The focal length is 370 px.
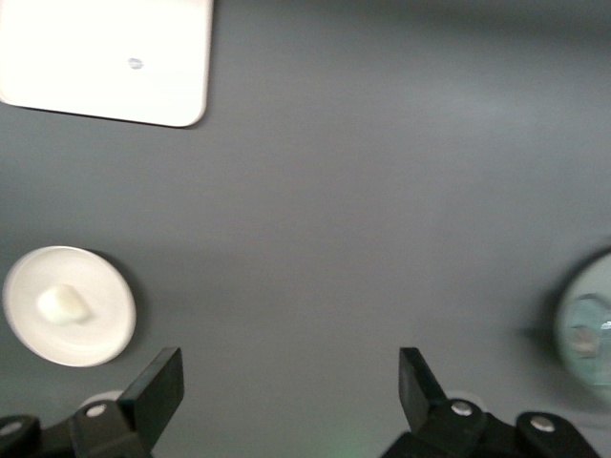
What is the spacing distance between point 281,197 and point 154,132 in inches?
8.15

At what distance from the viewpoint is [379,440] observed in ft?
2.04

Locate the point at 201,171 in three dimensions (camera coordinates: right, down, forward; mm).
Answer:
(-156, -87, 544)

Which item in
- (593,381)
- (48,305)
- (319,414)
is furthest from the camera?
(319,414)

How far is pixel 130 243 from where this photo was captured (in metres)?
0.57

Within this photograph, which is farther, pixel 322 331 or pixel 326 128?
pixel 322 331

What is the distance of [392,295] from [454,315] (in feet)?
0.34

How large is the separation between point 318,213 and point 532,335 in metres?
0.39

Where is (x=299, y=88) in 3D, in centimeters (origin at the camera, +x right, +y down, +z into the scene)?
(-1.2, -20.0, 51.7)

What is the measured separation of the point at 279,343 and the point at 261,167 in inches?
11.04

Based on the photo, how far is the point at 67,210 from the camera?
56.2 cm

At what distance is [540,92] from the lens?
508 millimetres

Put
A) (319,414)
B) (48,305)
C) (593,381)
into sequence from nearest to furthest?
(593,381) < (48,305) < (319,414)

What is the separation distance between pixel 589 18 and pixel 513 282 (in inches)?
14.76

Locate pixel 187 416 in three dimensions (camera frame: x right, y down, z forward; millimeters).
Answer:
(-205, 317, 624)

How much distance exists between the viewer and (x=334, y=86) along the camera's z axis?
51.5 centimetres

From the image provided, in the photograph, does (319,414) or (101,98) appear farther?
(319,414)

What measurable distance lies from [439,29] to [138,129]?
0.45 meters

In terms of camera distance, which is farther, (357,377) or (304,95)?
(357,377)

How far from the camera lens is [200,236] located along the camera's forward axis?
0.56 meters

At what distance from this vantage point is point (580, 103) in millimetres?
509

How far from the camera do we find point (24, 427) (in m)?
0.10

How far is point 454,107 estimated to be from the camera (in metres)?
0.52
